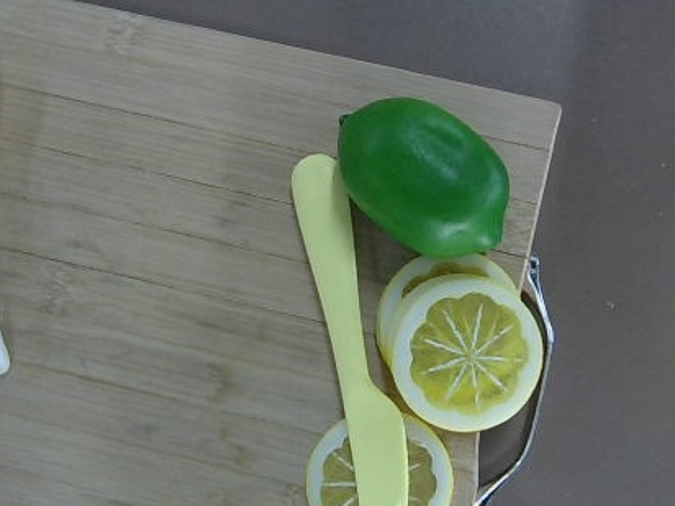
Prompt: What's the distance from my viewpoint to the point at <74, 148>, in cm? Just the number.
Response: 32.7

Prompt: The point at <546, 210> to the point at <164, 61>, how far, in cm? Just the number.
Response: 17.2

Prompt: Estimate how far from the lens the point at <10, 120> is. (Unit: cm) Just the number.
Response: 33.1

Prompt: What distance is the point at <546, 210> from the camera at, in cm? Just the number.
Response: 31.6

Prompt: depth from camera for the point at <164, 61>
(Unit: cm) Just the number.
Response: 32.5

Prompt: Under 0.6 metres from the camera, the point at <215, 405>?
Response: Yes.

